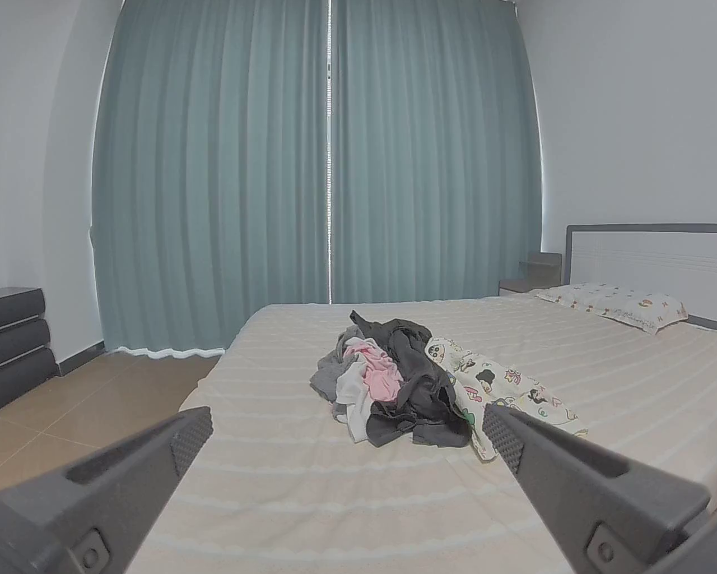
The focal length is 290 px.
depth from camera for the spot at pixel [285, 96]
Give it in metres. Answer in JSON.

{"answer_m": 1.61}

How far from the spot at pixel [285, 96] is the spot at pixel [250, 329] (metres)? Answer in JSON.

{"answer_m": 1.48}

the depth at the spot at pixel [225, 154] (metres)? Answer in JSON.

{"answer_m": 1.62}

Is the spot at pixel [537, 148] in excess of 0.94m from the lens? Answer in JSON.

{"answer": true}

